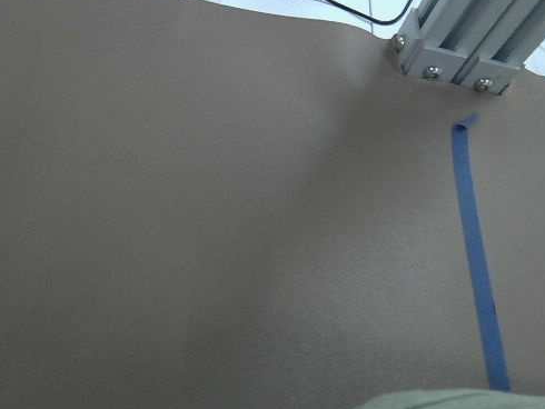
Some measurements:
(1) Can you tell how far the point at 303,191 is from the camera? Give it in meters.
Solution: Somewhere near 0.242 meters.
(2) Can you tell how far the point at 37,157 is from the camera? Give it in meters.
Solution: Somewhere near 0.218 meters.
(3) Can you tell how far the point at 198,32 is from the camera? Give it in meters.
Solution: Somewhere near 0.277 meters.
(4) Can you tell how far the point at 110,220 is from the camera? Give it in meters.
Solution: Somewhere near 0.212 meters.
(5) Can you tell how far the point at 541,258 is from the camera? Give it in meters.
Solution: Somewhere near 0.259 meters.
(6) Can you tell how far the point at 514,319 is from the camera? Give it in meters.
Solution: Somewhere near 0.237 meters.
